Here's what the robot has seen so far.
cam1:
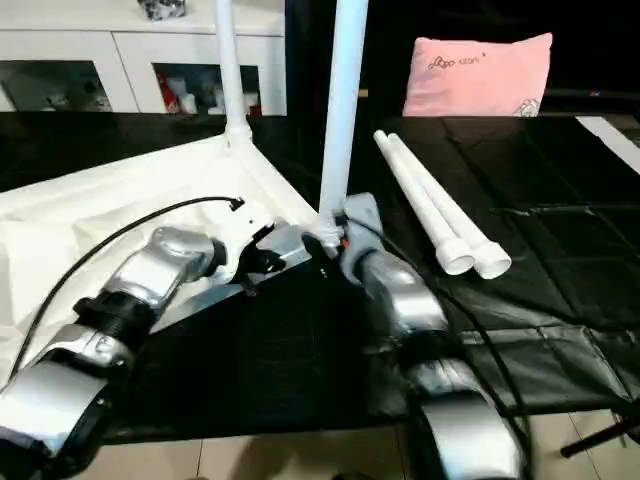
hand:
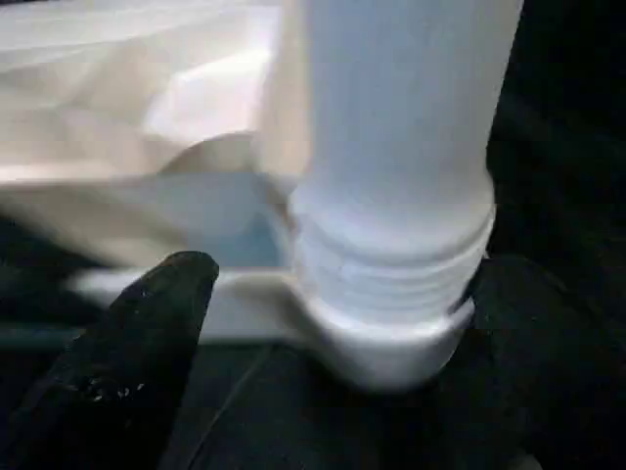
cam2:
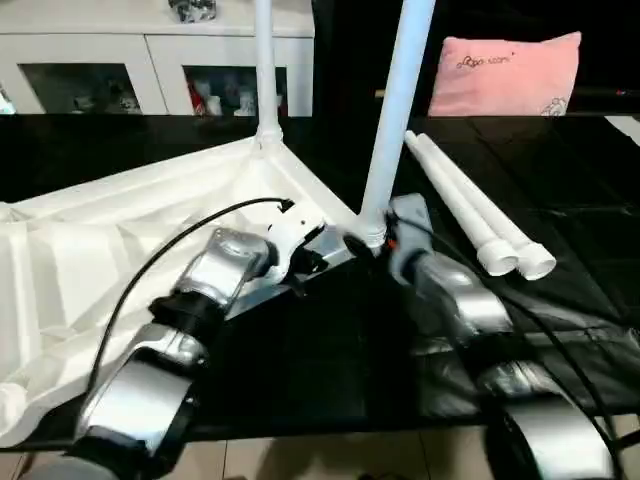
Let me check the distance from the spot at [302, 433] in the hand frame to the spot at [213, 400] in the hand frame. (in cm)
3.8
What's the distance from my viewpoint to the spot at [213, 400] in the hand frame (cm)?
14.0
